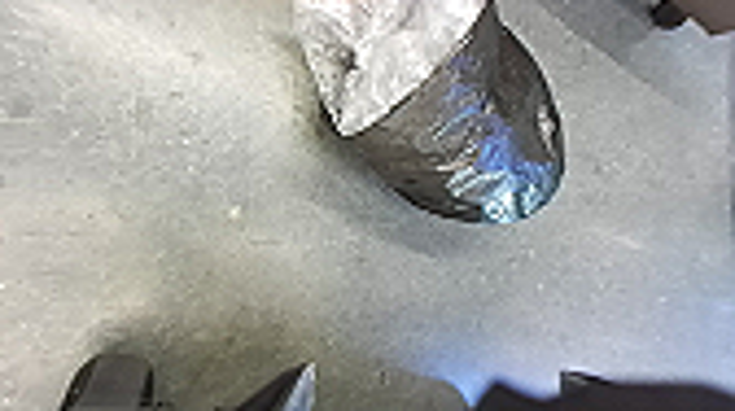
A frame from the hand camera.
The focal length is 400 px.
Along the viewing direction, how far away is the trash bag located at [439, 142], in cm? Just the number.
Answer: 46.1
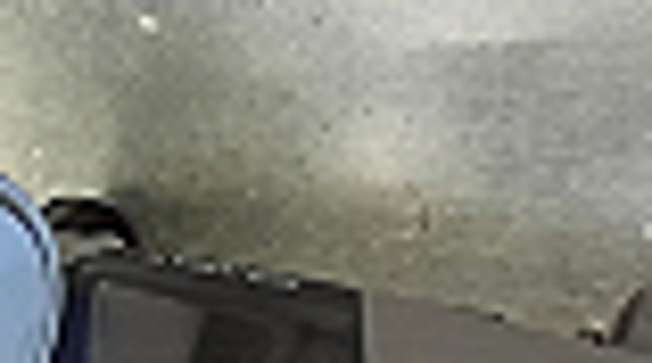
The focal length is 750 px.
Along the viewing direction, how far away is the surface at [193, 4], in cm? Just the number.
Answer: 72.6
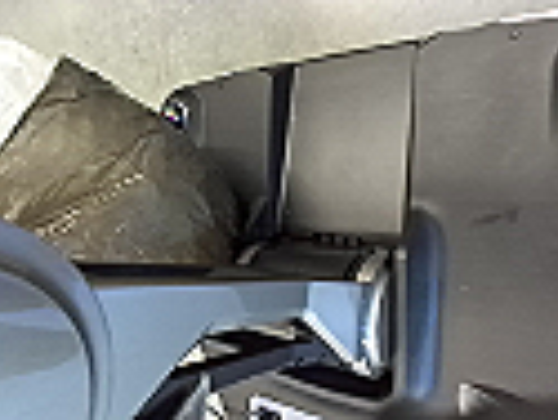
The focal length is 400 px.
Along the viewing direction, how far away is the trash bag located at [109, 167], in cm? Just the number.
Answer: 38.6
